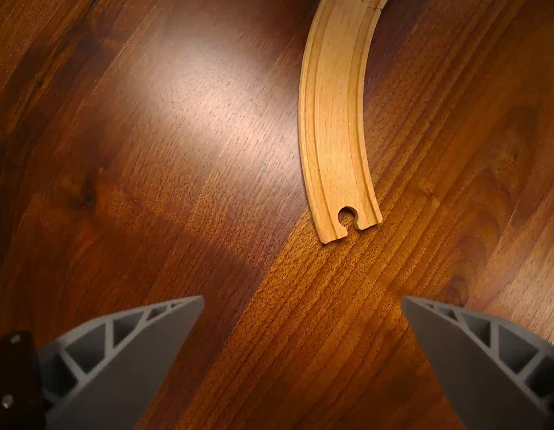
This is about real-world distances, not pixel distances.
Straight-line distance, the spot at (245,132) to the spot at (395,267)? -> About 13.0 cm, straight-line.
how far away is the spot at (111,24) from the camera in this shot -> Looks like 20.1 cm.
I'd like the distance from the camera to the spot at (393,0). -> The spot at (393,0) sits about 19.5 cm away.
